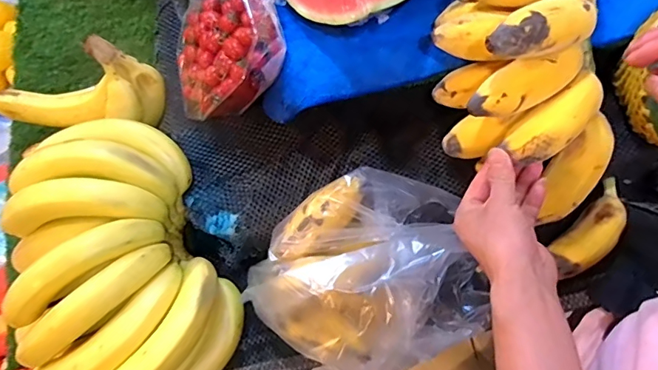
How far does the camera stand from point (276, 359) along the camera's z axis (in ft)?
1.697

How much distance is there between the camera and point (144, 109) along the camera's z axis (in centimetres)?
55.2

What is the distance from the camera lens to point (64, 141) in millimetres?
471

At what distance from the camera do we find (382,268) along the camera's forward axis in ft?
1.439

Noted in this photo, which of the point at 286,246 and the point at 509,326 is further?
the point at 286,246

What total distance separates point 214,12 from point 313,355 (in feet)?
1.197

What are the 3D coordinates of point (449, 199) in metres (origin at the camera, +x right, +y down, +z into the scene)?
(0.131, 0.016, 0.498)

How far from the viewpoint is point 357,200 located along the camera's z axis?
1.501 feet

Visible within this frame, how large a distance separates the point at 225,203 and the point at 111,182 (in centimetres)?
11.8

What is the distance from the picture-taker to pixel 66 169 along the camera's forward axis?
45.5cm

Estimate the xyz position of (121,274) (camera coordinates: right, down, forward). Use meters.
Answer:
(-0.187, 0.080, 0.426)

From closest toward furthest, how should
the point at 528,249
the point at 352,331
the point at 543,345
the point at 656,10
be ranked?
the point at 543,345 < the point at 528,249 < the point at 352,331 < the point at 656,10

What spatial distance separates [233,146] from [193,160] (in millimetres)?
48

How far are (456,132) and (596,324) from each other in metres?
0.255

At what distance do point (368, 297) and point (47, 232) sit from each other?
1.093 feet

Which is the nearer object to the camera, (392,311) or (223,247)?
(392,311)

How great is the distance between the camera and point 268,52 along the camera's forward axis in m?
0.461

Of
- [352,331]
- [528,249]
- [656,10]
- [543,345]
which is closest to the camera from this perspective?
[543,345]

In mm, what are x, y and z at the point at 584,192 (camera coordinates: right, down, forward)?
(263, 7, 469)

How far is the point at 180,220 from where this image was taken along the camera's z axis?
1.722 feet

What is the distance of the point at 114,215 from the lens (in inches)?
18.09

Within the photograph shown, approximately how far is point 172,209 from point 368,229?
217mm
